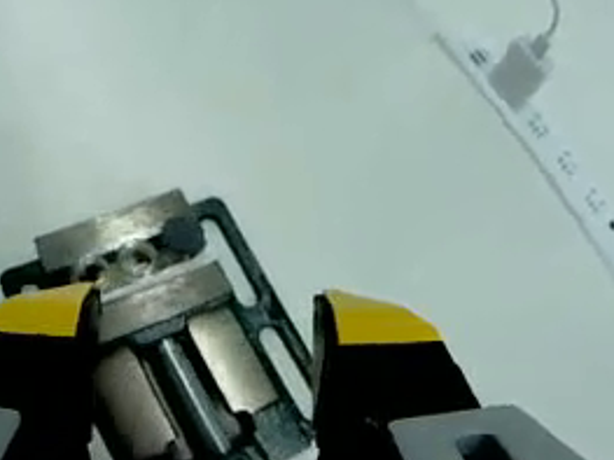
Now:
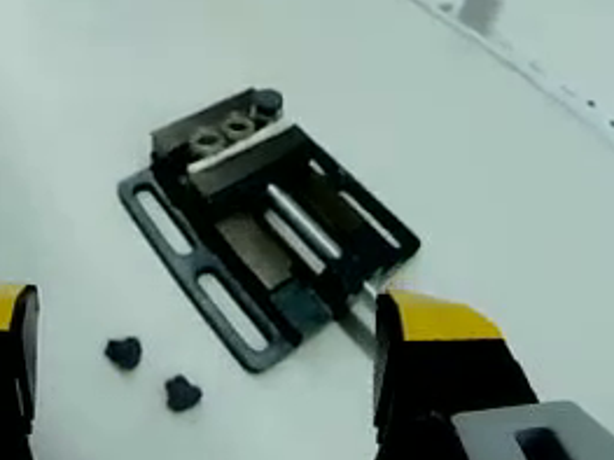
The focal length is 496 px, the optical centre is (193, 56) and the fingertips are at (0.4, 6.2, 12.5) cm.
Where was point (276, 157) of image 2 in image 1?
[181, 308]
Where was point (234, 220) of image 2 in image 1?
[119, 372]
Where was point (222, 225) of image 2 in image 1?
[104, 377]
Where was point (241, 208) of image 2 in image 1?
[128, 356]
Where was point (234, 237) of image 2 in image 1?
[114, 394]
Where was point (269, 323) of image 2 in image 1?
out of view
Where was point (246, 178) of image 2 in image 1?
[139, 330]
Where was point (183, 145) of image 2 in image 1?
[68, 267]
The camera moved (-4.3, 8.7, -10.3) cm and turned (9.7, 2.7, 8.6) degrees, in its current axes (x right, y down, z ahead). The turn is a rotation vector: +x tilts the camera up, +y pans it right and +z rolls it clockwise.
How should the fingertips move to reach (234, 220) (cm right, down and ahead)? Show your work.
Same point in image 1: (119, 372)
Lens distortion: too large to triangulate
Estimated depth ≈ 27.1 cm
Right of the camera ≈ 2.3 cm
Down from the camera ≈ 9.3 cm
From the fingertips = (right, down, depth) - fingertips = (2.3, 9.3, 27.1) - (0.4, 6.2, 12.5) = (1.9, 3.1, 14.6) cm
Would the fingertips close on that exact spot? no
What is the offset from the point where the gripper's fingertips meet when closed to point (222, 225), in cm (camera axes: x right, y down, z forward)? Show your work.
Same point in image 1: (104, 377)
Lens distortion: too large to triangulate
Estimated depth ≈ 26.8 cm
Right of the camera ≈ 1.7 cm
Down from the camera ≈ 9.5 cm
From the fingertips = (right, down, depth) - fingertips = (1.7, 9.5, 26.8) - (0.4, 6.2, 12.5) = (1.3, 3.3, 14.3) cm
Would the fingertips close on that exact spot? no
